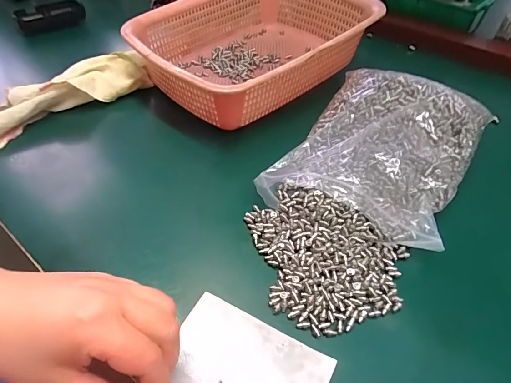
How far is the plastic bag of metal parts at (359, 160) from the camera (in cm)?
34.2
